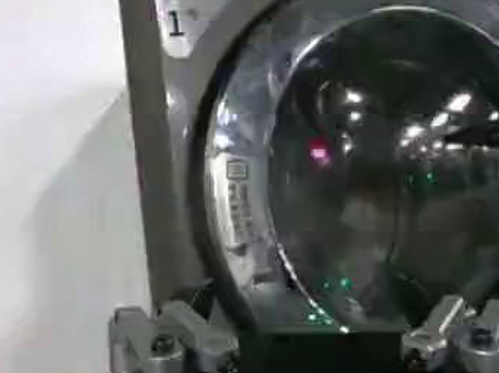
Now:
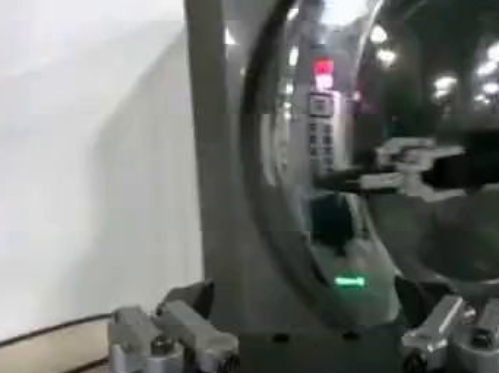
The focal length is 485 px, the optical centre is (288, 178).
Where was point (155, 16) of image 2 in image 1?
[89, 84]
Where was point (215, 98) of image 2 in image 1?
[160, 159]
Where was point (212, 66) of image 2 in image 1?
[156, 129]
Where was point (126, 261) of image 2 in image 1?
[69, 332]
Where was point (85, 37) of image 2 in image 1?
[22, 104]
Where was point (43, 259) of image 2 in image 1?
out of view
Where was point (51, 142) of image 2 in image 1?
out of view
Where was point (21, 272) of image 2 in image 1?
out of view
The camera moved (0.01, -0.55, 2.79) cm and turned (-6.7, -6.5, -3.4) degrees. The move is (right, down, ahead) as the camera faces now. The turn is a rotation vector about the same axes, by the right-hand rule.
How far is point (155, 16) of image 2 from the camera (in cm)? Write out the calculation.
Match in image 1: (89, 84)
Lens distortion: small
Corrected for the turn = (89, 84) rotated by (6.7, 6.5, 3.4) degrees = (153, 18)
Shift in x = 153 − 155 = -2 px, too small to triangulate
Depth ≈ 133.2 cm
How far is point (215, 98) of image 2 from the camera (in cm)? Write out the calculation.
Match in image 1: (160, 159)
Lens distortion: small
Corrected for the turn = (160, 159) rotated by (6.7, 6.5, 3.4) degrees = (219, 97)
Shift in x = 219 − 215 = 4 px, too small to triangulate
Depth ≈ 56.1 cm
